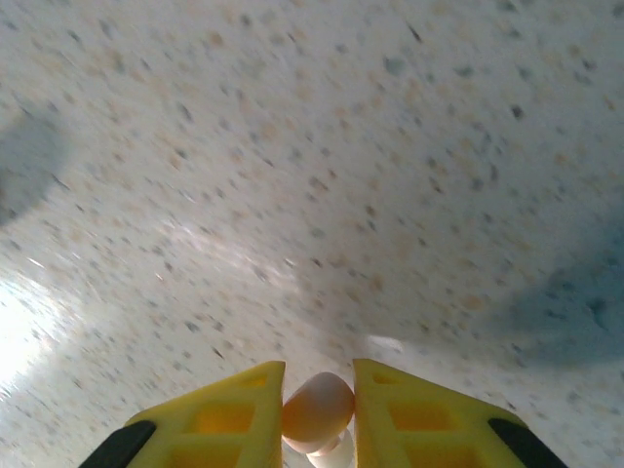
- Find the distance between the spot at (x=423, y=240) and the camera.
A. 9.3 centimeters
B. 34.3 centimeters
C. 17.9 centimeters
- A
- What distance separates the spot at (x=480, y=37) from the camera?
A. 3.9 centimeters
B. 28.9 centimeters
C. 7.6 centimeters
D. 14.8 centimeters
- C
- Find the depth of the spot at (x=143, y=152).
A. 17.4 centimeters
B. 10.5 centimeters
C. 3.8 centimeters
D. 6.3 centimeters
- B
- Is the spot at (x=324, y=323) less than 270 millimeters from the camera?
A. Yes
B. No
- A
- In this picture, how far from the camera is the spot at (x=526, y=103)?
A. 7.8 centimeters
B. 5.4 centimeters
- A
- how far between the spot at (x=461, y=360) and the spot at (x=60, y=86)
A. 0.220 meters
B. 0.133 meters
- B
